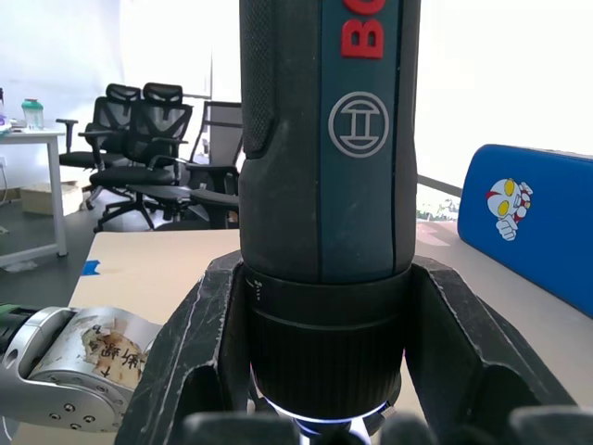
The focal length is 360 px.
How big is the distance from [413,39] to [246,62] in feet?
0.100

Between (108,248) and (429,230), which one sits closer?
(108,248)

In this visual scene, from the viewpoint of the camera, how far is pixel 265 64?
0.210 ft

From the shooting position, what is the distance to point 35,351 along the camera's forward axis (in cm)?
18.6

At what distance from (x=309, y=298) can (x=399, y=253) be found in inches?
0.79

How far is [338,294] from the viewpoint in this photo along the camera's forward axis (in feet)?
0.228

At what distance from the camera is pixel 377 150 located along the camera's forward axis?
66 mm

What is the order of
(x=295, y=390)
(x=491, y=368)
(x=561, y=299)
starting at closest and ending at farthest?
(x=491, y=368) < (x=295, y=390) < (x=561, y=299)

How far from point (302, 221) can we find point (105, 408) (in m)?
0.177

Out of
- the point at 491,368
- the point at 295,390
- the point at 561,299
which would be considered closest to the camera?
the point at 491,368

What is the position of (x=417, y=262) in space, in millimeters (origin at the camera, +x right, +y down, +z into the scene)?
(26, 9, 81)

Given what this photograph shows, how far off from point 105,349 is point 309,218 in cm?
17.6

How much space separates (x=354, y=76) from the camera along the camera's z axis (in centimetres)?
6.2

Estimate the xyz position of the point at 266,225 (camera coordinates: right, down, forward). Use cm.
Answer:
(-0.6, 0.1, 7.0)

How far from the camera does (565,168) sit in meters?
0.504

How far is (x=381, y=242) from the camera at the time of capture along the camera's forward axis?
0.227 ft

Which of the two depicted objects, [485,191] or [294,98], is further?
[485,191]

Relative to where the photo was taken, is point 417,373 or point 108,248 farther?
point 108,248

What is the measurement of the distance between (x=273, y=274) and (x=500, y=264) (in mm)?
623

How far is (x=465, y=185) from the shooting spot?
0.687m

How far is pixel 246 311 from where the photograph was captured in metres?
0.080

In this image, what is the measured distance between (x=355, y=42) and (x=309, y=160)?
0.021 m

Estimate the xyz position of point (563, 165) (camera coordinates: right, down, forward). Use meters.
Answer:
(0.368, -0.076, 0.507)
